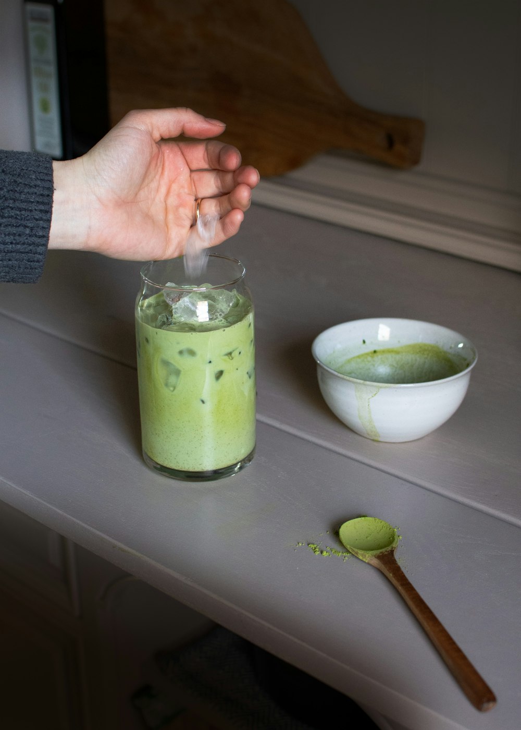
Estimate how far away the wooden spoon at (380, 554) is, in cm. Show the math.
Opposite edges: (348, 520), (496, 702)
Real size across the line of sight: about 16.5 cm
Size in pixels = sqrt((496 - 348)^2 + (702 - 520)^2) = 235 px
Focal length: about 810 px
Depth = focal length * real size / size in pixels = 810 * 16.5 / 235 = 56.9 cm
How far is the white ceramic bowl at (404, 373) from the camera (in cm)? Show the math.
Opposite edges: (312, 356), (477, 356)
Real size across the line of sight: about 14.9 cm
Size in pixels = 477 - 312 = 165 px
Depth = focal length * real size / size in pixels = 810 * 14.9 / 165 = 73.1 cm
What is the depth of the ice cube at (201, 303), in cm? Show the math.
Opposite edges: (166, 301), (237, 292)
Real size across the line of sight: about 5.8 cm
Size in pixels = sqrt((237 - 166)^2 + (301 - 292)^2) = 72 px
Depth = focal length * real size / size in pixels = 810 * 5.8 / 72 = 65.2 cm
